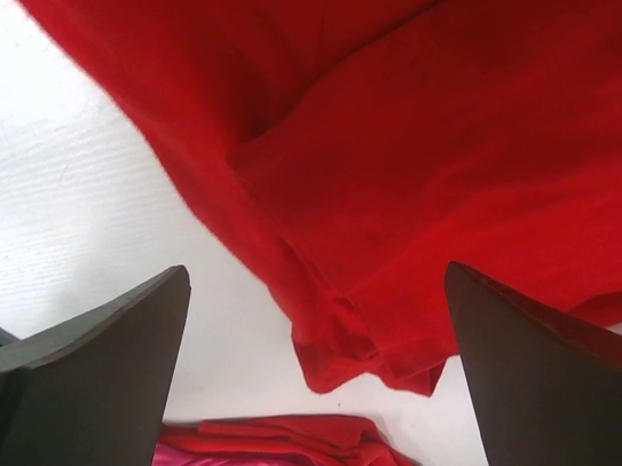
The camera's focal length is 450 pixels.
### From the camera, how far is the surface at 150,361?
11.5 centimeters

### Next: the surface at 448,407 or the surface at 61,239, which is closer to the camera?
the surface at 61,239

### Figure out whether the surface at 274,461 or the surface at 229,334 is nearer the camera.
the surface at 229,334

